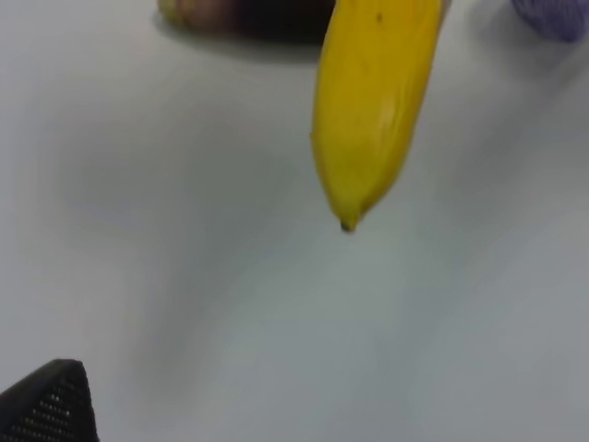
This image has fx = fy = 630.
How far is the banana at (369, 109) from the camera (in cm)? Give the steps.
True span ≈ 2.7 cm
Opposite edges: (314, 96), (416, 120)
Span in pixels = √((416 - 314)² + (120 - 96)²) = 105 px
Distance from the camera = focal length × true span / span in pixels = 630 × 2.7 / 105 = 16.2 cm
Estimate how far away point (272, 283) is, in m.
0.386
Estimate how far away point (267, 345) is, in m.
0.378
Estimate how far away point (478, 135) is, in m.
0.396
